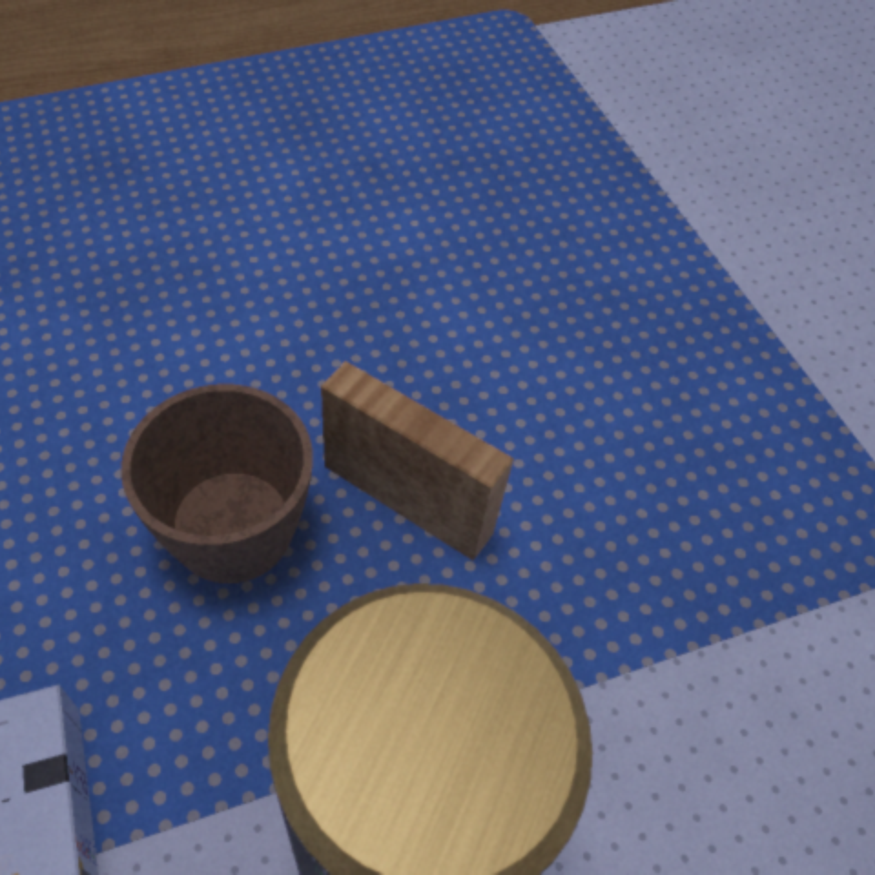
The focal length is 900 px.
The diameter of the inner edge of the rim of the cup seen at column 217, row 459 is 58mm.
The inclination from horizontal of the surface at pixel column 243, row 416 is 81°.
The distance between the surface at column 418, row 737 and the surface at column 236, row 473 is 186mm.
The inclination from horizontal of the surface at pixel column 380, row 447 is 90°.
